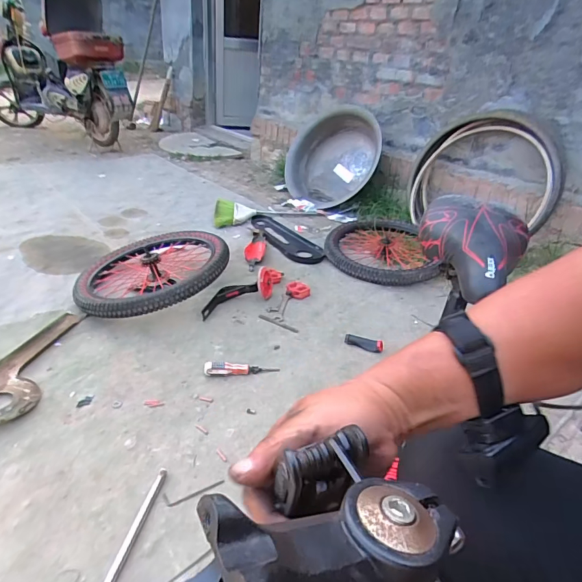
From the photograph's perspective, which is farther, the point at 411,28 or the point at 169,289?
the point at 411,28

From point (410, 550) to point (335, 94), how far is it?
225.7cm

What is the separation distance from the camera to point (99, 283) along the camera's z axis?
4.421ft

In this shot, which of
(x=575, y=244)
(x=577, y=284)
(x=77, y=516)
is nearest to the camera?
(x=577, y=284)

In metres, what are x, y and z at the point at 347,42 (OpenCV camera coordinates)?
(0.267, -1.175, 1.940)

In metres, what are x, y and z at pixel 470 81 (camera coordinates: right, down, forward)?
(0.687, -0.800, 1.567)

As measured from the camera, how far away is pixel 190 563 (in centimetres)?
67.4

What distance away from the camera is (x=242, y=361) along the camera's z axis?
3.619ft

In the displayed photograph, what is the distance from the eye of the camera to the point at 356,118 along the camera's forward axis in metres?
2.120

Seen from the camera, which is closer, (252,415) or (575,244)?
(252,415)

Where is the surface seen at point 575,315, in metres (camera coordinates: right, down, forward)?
(0.201, 0.017, 0.290)

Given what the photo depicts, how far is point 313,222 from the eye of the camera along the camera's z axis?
2051 mm

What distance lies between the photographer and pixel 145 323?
1.176 metres

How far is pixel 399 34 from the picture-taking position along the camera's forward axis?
63.98 inches

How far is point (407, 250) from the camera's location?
63.46 inches

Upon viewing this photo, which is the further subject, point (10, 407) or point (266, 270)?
point (266, 270)

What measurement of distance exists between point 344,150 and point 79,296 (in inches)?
64.94

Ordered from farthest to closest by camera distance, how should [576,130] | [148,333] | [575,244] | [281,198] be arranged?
[281,198], [575,244], [576,130], [148,333]

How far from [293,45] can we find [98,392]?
2409 mm

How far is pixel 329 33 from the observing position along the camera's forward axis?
83.60 inches

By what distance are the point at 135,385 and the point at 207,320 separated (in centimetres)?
31.4

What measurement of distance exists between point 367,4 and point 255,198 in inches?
42.94

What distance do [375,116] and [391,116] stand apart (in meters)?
0.122
